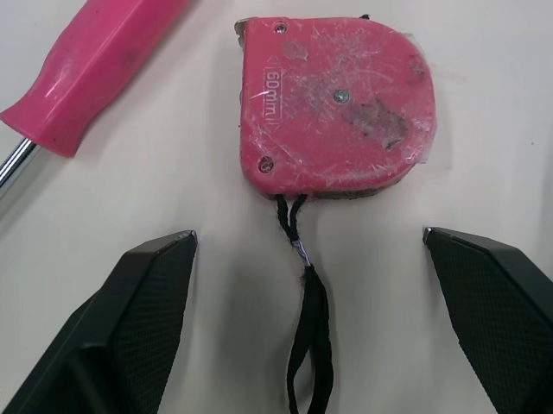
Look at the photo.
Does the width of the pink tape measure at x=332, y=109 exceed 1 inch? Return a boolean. true
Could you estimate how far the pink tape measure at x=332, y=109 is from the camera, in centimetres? 9.1 centimetres
